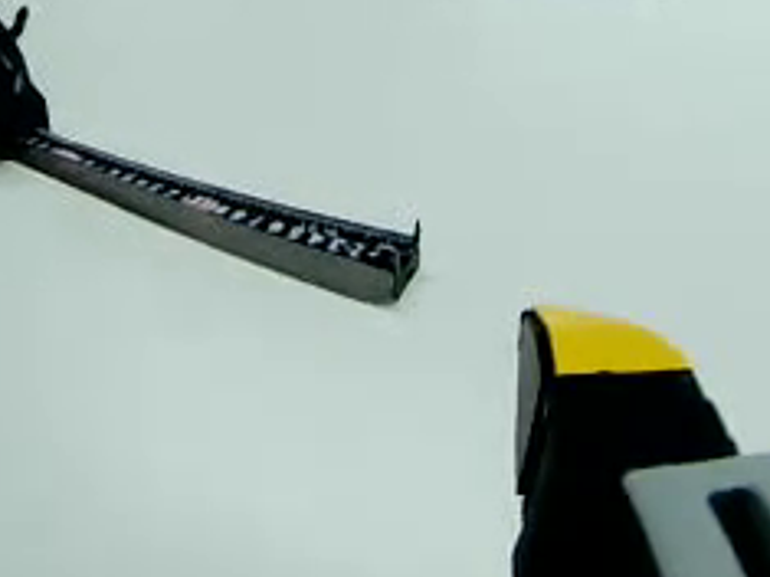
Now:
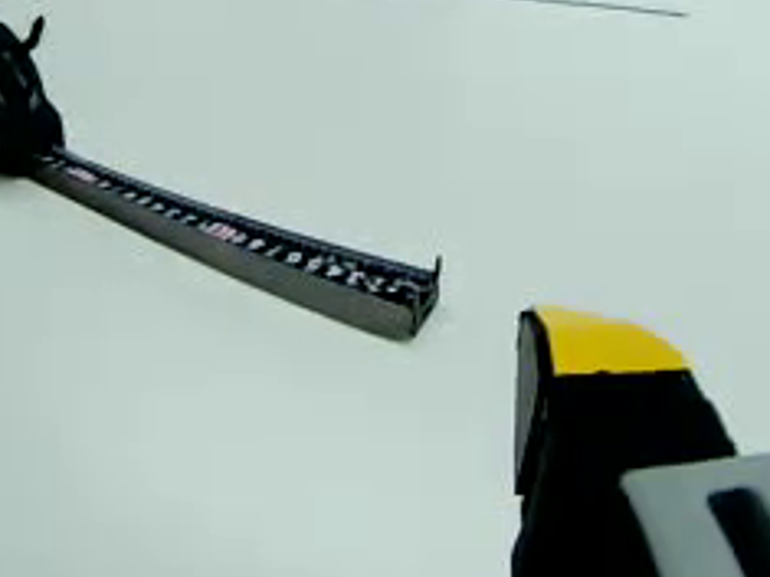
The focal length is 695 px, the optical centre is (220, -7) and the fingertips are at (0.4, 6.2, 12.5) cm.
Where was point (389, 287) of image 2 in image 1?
[370, 252]
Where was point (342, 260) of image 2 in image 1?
[323, 228]
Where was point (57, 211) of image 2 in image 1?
[44, 192]
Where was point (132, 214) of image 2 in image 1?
[117, 191]
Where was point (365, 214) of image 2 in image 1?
[348, 185]
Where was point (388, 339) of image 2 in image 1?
[371, 303]
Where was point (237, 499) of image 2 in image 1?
[228, 468]
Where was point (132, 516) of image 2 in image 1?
[125, 489]
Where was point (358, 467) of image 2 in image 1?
[347, 432]
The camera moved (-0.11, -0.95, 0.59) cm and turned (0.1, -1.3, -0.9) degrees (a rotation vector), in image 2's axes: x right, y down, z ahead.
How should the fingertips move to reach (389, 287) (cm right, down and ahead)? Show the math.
Same point in image 1: (370, 252)
Lens distortion: too large to triangulate
Depth ≈ 24.2 cm
Right of the camera ≈ 6.4 cm
Down from the camera ≈ 11.2 cm
Offset = (right, down, depth) - fingertips = (6.4, 11.2, 24.2) - (0.4, 6.2, 12.5) = (6.0, 5.0, 11.7) cm
If I closed now, would that point be between the fingertips? no
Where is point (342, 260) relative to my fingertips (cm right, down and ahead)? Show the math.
Same point in image 1: (323, 228)
Lens distortion: too large to triangulate
Depth ≈ 26.2 cm
Right of the camera ≈ 4.9 cm
Down from the camera ≈ 10.7 cm
Offset = (right, down, depth) - fingertips = (4.9, 10.7, 26.2) - (0.4, 6.2, 12.5) = (4.5, 4.5, 13.7) cm
If I closed now, would that point be between the fingertips? no
